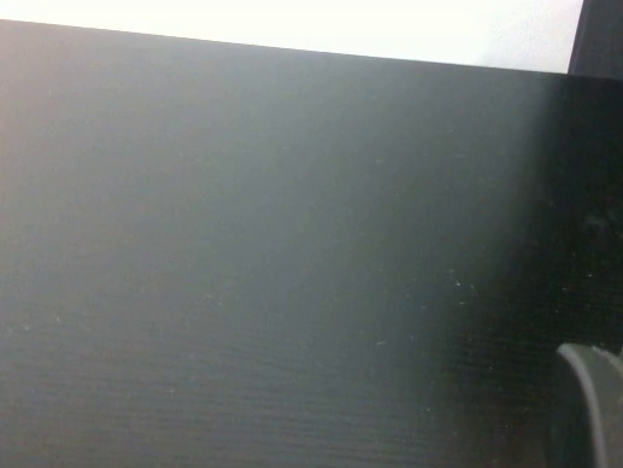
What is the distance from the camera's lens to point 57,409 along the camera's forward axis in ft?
1.144

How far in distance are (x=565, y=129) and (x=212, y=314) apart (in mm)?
302

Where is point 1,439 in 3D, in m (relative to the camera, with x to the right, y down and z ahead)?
(-0.141, 0.094, 0.338)

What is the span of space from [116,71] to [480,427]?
0.416m

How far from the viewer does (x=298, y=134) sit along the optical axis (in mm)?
531

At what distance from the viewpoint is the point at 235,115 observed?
1.816 feet

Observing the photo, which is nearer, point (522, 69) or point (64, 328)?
point (64, 328)

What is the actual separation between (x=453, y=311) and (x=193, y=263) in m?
0.152

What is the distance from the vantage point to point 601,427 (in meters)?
0.078

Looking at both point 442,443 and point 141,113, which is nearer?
point 442,443

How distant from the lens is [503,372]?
1.189ft

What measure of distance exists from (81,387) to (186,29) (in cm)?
42.3

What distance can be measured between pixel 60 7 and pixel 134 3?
70 mm

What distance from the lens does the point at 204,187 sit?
19.05 inches

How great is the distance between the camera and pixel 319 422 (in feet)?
1.127

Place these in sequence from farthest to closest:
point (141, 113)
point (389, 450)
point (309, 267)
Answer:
1. point (141, 113)
2. point (309, 267)
3. point (389, 450)

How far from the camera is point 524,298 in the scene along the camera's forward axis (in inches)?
15.79

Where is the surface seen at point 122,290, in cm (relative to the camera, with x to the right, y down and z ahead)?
(-10.5, 3.1, 41.1)

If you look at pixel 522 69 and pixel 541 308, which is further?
pixel 522 69

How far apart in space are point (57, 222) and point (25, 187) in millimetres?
44

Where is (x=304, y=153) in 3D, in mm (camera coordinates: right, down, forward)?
(-5, -56, 512)

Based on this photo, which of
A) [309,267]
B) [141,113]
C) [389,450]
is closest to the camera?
[389,450]

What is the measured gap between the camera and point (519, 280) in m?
0.412
